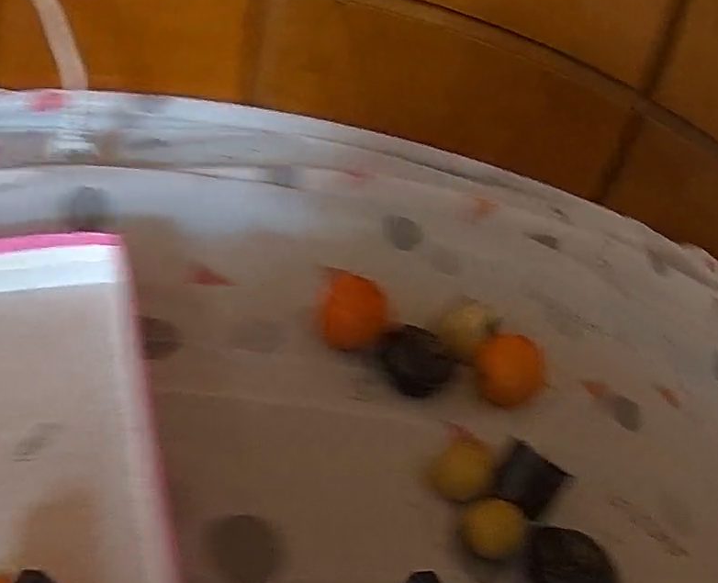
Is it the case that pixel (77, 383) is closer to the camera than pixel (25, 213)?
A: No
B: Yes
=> B: Yes
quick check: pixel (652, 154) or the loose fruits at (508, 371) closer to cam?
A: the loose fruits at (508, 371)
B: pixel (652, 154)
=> A: the loose fruits at (508, 371)
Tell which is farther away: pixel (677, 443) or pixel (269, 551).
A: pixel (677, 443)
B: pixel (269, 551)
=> A: pixel (677, 443)
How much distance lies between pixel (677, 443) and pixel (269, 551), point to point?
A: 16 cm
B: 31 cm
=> B: 31 cm
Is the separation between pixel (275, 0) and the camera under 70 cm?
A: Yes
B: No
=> A: Yes
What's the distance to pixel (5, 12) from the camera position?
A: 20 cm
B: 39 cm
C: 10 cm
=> B: 39 cm
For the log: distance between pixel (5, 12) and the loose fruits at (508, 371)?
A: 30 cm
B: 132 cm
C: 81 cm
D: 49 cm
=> D: 49 cm
